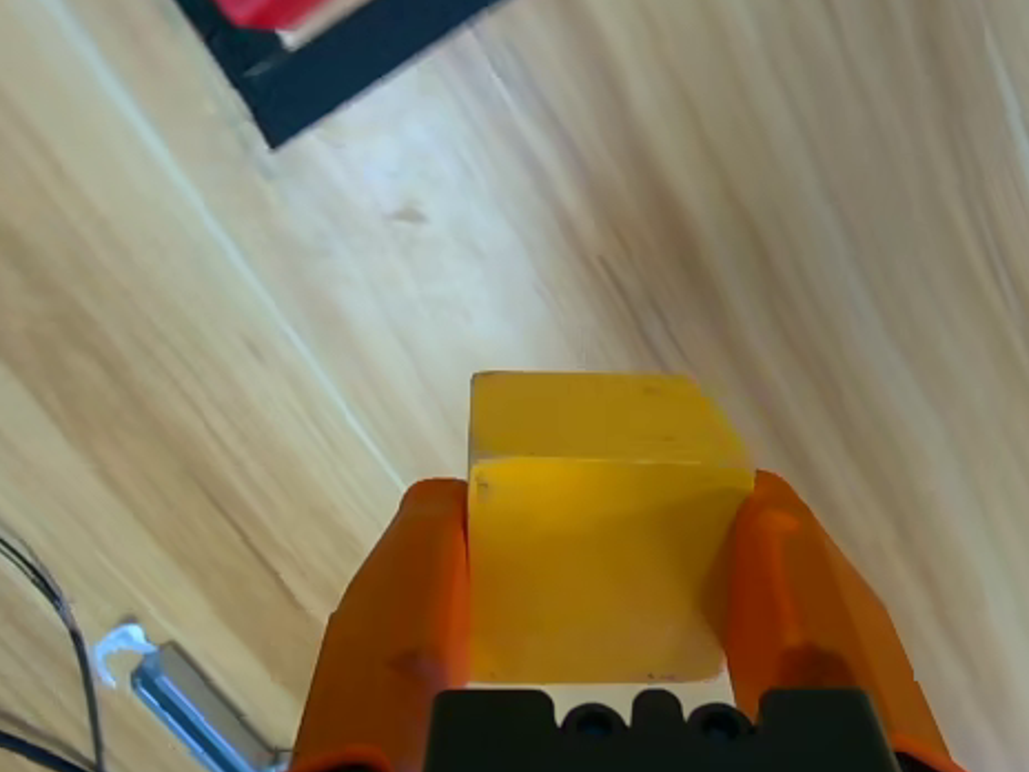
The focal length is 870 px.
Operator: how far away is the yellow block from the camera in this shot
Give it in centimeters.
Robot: 12.4
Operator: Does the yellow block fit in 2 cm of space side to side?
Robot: No
